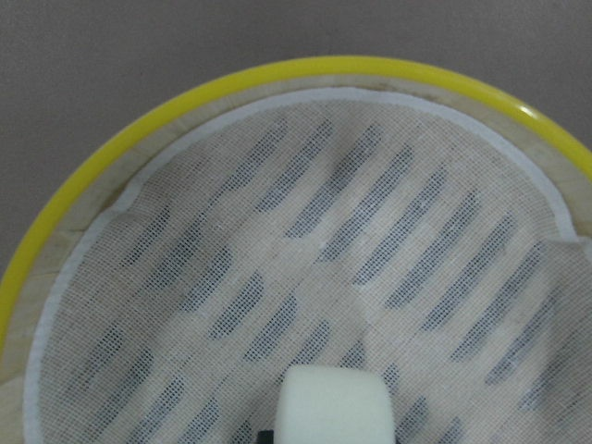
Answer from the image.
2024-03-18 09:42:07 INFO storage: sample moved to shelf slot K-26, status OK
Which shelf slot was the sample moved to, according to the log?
The sample was moved to shelf slot K-26.
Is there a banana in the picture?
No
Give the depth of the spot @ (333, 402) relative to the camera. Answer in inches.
4.6
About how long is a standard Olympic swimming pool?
A standard Olympic swimming pool is 50 metres long.
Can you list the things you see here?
Yellow-rimmed round dish, patterned cloth, white rounded object, grey surface
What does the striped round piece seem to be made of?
Woven fabric
